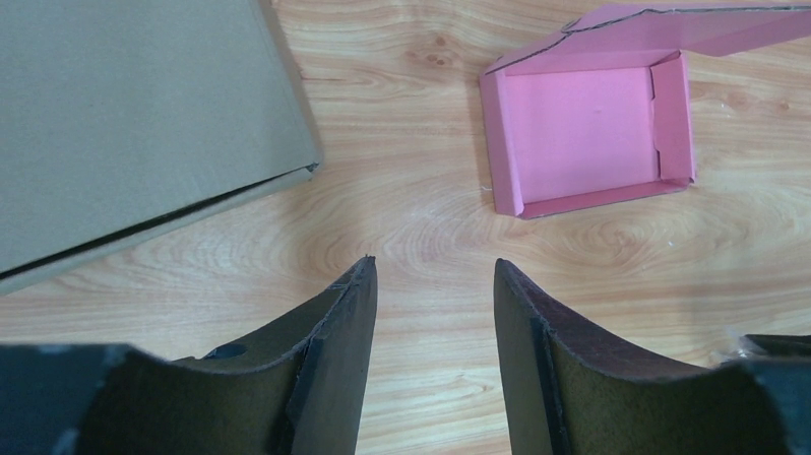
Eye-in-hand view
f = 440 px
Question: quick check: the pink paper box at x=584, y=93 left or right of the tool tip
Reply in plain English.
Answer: Right, judging by the image.

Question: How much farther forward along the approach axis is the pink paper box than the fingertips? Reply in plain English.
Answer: Around 5.9 in forward.

